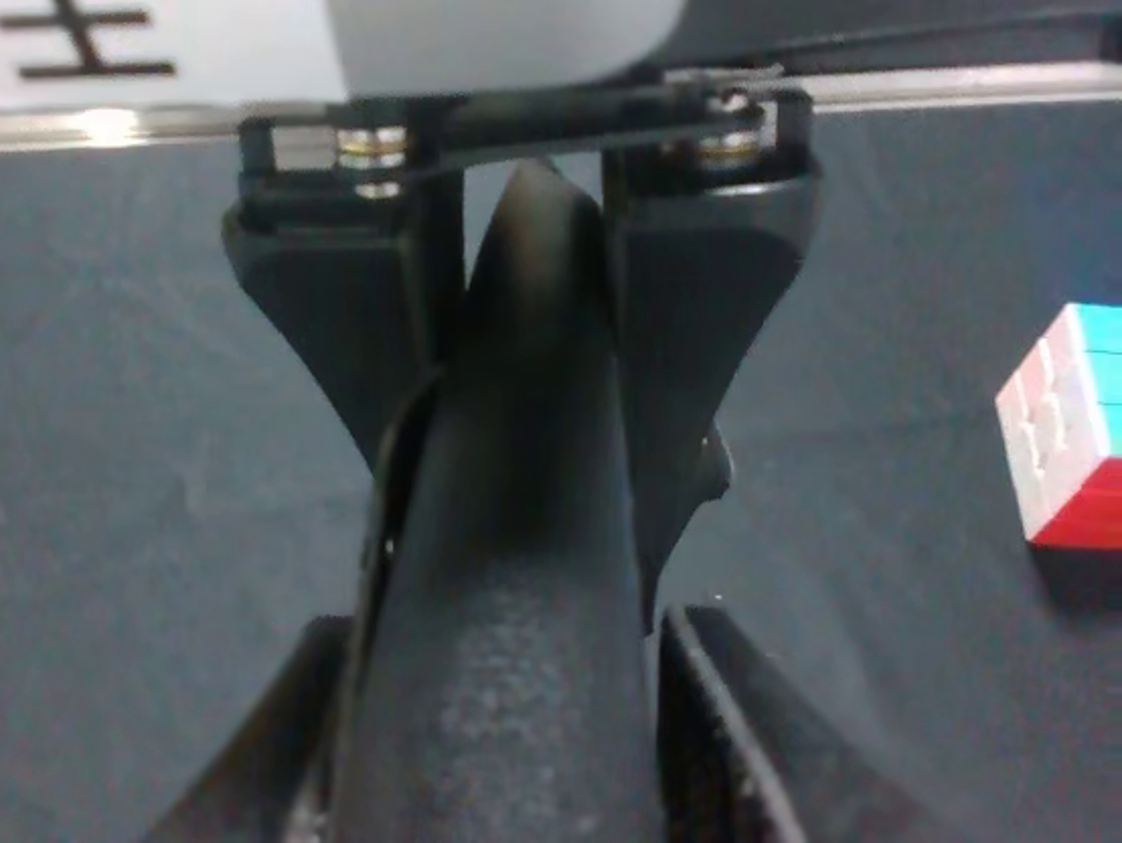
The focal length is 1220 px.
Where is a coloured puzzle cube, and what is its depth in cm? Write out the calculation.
Location: (1072, 428)
Edges: (1059, 315), (1059, 548)
Span in pixels = 548 - 315 = 233 px
True span ~ 7.5 cm
Depth = focal length * true span / span in pixels = 1220 * 7.5 / 233 = 39.3 cm
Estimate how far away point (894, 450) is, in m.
0.41
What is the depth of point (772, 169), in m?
0.13
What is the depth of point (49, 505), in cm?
36.6
